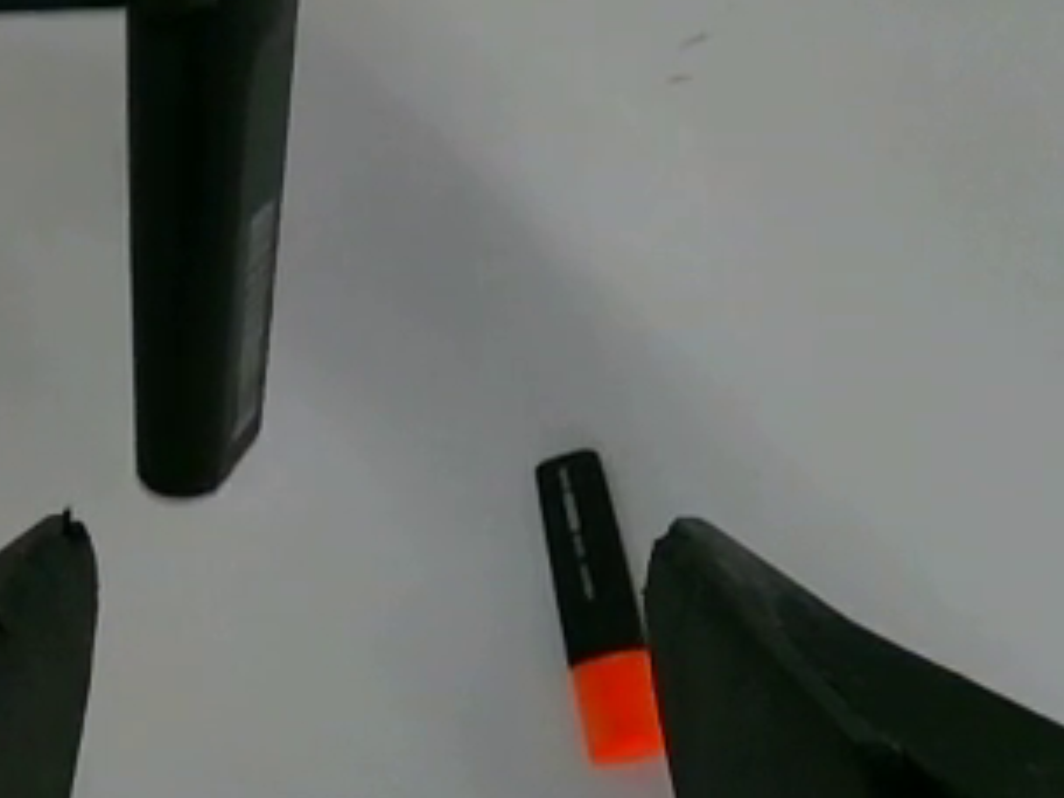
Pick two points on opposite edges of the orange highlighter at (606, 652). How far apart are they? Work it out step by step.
Real span ≈ 10.3 cm
Edge pixels: (570, 457), (627, 759)
Apparent span = √((627 - 570)² + (759 - 457)²) = 307 px
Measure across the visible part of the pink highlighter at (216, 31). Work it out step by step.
Real span ≈ 1.8 cm
Edge pixels: (131, 28), (292, 35)
Apparent span = √((292 - 131)² + (35 - 28)²) = 161 px
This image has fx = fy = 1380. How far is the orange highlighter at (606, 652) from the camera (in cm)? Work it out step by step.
Depth = focal length × real span / apparent span = 1380 × 10.3 / 307 = 46.3 cm
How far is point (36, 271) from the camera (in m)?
0.63
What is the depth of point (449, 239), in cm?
54.4
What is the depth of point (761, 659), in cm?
10.5
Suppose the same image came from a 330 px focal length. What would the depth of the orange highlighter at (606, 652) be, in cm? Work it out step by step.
Depth = focal length × real span / apparent span = 330 × 10.3 / 307 = 11.1 cm
